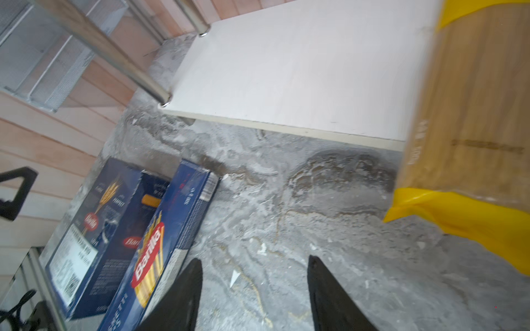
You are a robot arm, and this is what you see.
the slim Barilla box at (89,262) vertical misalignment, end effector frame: 14.0 cm down.
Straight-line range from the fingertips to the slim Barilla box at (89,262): 28.8 cm.
